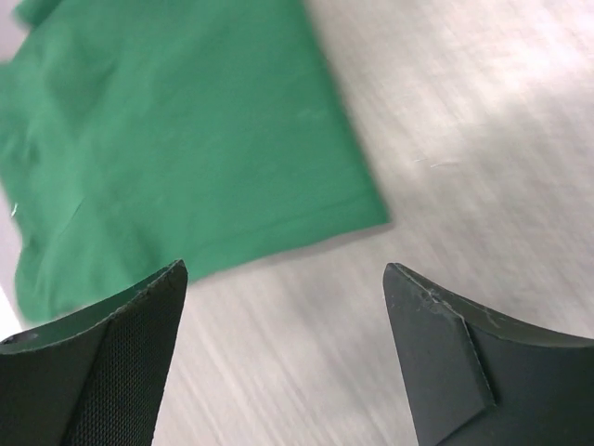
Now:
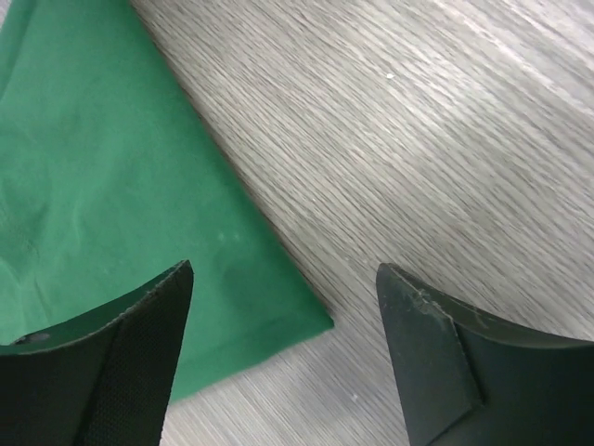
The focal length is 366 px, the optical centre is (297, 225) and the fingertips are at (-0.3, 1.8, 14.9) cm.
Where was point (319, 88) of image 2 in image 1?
out of view
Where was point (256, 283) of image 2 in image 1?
[323, 167]
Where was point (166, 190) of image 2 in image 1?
[253, 61]
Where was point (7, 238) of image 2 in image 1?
[72, 91]
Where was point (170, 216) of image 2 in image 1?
[251, 88]
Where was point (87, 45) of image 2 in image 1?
out of view
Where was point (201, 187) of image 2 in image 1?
[293, 61]
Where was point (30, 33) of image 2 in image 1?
out of view
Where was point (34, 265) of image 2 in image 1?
[94, 123]
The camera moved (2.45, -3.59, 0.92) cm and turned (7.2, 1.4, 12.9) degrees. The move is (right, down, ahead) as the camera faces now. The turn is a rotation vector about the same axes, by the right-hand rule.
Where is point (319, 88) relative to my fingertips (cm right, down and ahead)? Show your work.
In image 1: out of view, so can't triangulate
Depth ≈ 14.9 cm
Right of the camera = (x - centre x) * depth / focal length = (319 - 297) * 14.9 / 366 = 0.9 cm
Down from the camera = (y - centre y) * depth / focal length = (88 - 225) * 14.9 / 366 = -5.6 cm
From the fingertips = (right, down, depth) - fingertips = (0.9, -5.6, 14.9) - (-0.3, 1.8, 14.9) = (1.2, -7.4, 0.0) cm
Is that point where the fingertips would close? no
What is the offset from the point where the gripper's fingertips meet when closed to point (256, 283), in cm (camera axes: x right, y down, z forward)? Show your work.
In image 1: (323, 167)
Lens distortion: small
Without the rotation = (323, 167) rotated by (-7.2, -1.4, -12.9) degrees = (306, 210)
Disparity in y = 210 - 283 = -73 px
Pixels from centre = 210 - 225 = -15 px
Depth = (focal length * move down - pixels from centre * move ahead) / disparity = (366 * (-3.59) - (-15) * 0.92) / (-73) = (-1313.94 - (-13.8)) / (-73) = -1300.14 / (-73) = 17.8 cm
Right of the camera = (x - centre x) * depth / focal length = (256 - 297) * 17.8 / 366 = -2.0 cm
Down from the camera = (y - centre y) * depth / focal length = (283 - 225) * 17.8 / 366 = 2.8 cm
From the fingertips = (right, down, depth) - fingertips = (-2.0, 2.8, 17.8) - (-0.3, 1.8, 14.9) = (-1.7, 1.0, 2.9) cm
Is that point where the fingertips would close? no
